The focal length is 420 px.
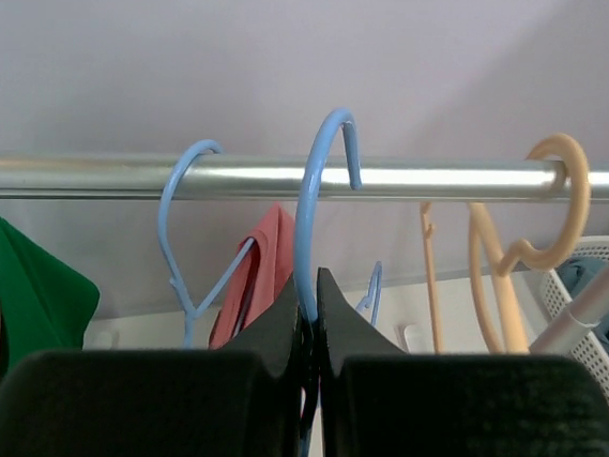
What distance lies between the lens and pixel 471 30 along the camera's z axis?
432mm

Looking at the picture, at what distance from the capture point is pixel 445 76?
467mm

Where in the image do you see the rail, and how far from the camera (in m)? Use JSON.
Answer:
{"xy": [77, 177], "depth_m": 0.162}

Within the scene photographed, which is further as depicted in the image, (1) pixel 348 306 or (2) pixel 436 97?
(2) pixel 436 97

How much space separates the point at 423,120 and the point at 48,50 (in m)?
0.397

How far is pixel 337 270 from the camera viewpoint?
71.2 cm

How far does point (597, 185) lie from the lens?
0.178 meters

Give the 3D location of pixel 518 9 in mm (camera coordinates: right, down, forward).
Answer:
(222, -228, 424)

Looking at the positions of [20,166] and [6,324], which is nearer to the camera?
[20,166]

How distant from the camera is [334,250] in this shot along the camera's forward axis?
67.1cm

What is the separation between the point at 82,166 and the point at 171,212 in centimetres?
39.8

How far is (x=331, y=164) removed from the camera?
6.53 inches

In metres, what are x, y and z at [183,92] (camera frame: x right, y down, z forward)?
(-0.123, -0.139, 0.428)

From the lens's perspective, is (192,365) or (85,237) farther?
(85,237)

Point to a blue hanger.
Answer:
[310,182]

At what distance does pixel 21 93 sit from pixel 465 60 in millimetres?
453

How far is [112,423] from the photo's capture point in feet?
0.103

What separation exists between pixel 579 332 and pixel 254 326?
28.8 centimetres

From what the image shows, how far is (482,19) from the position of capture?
16.76 inches
